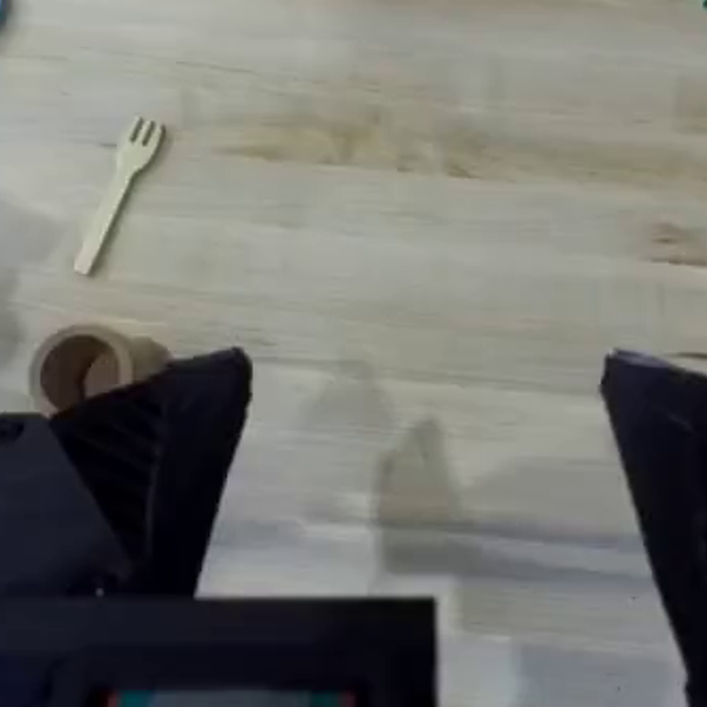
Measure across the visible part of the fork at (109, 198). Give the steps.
True span ≈ 10.7 cm
Edge pixels: (74, 264), (152, 122)
Apparent span = √((152 − 74)² + (264 − 122)²) = 162 px
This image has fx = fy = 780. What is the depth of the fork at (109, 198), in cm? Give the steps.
Distance from the camera = focal length × true span / apparent span = 780 × 10.7 / 162 = 51.5 cm
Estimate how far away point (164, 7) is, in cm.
53.8
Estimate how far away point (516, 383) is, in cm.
47.8
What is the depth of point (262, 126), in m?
0.517
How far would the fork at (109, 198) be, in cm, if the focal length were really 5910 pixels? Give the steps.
Distance from the camera = focal length × true span / apparent span = 5910 × 10.7 / 162 = 390.4 cm
